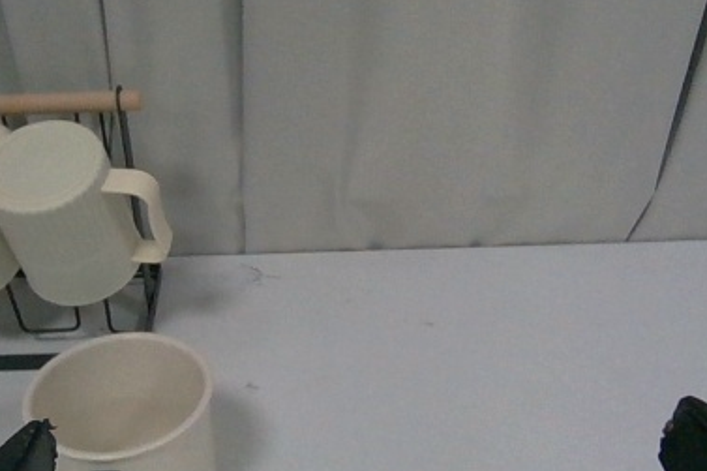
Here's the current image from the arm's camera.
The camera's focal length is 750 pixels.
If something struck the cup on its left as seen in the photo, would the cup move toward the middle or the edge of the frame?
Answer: the middle
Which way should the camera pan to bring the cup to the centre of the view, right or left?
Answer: left
